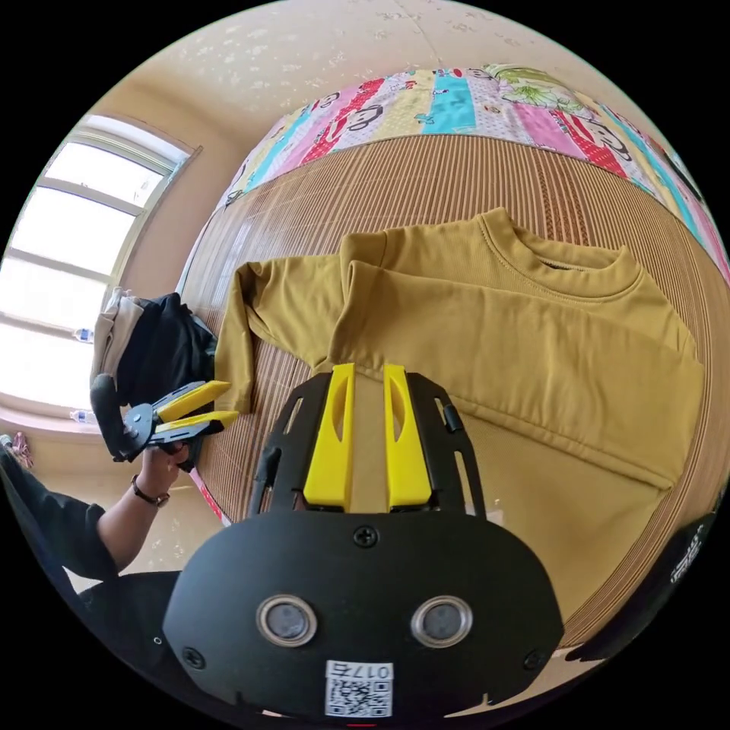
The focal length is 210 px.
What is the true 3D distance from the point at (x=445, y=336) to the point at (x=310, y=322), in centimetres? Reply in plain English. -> roughly 16.4 centimetres
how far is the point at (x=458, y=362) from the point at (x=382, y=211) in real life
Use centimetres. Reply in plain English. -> Looks like 23.5 centimetres.
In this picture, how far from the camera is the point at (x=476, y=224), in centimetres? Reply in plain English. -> Its depth is about 17.8 centimetres.
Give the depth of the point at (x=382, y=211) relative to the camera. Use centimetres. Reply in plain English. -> About 25.1 centimetres.
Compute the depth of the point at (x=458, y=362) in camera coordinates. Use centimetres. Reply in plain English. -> Its depth is about 18.5 centimetres.
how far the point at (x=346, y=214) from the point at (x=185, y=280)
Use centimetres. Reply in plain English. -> approx 74.7 centimetres
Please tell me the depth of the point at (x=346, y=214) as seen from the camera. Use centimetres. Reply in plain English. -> Around 27.8 centimetres.
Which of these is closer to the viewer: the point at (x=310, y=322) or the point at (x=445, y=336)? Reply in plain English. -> The point at (x=445, y=336) is the nearer one.
